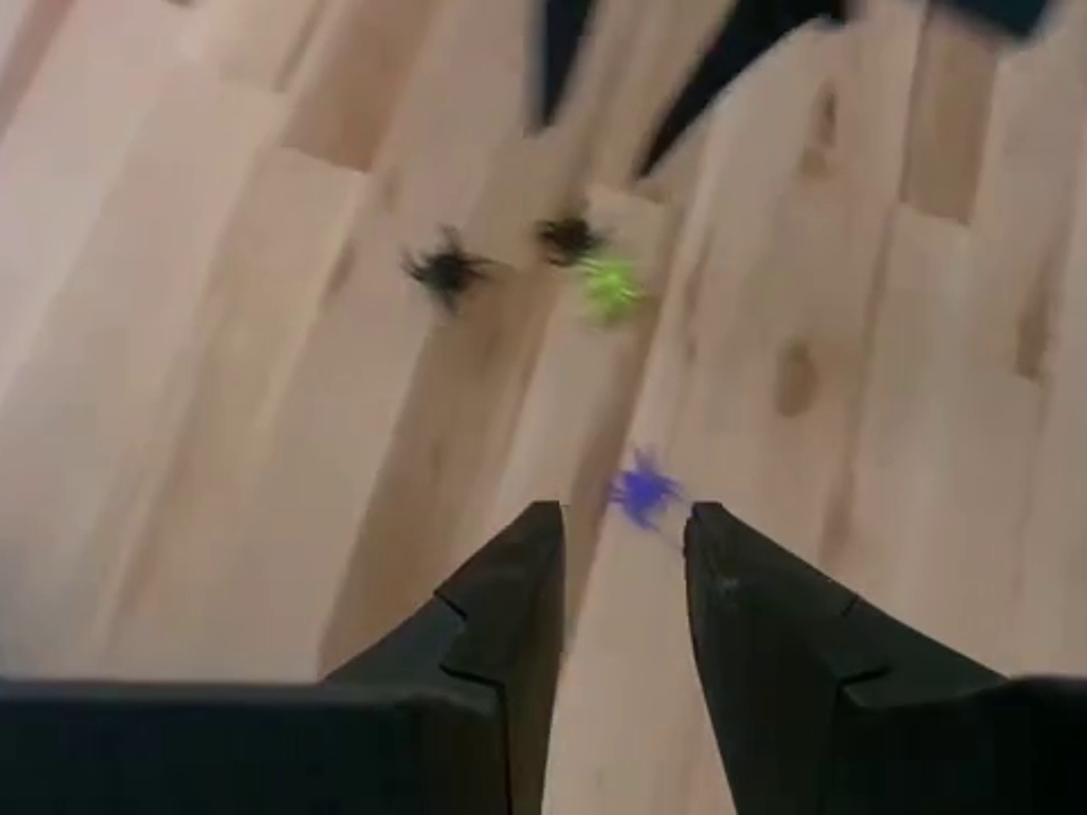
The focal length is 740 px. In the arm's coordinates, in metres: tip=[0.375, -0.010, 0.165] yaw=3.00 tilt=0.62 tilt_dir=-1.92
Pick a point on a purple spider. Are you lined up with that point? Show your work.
Purple spider: pixel (644, 485)
Where the gripper would land if lowered straight down: (525, 580)
Offset right in the picture ≈ 0.047 m
Offset up in the picture ≈ 0.037 m
Picture right, in the arm's axes = (cos(yaw), sin(yaw)) = (cos(3.00), sin(3.00)) = (-0.990, 0.141)
Picture up, in the arm's axes = (-sin(yaw), cos(yaw)) = (-0.141, -0.990)
Move = offset right × picture right + offset up × picture up = 0.047 × (-0.990, 0.141) + 0.037 × (-0.141, -0.990) = (-0.052, -0.030) m
New position = tip + move = (0.375, -0.010) + (-0.052, -0.030) = (0.323, -0.040) m
Length of the move = √((-0.052)² + (-0.030)²) = 0.060 m
Lined up (within 0.02 m)? 0.060 ≥ 0.02, so no
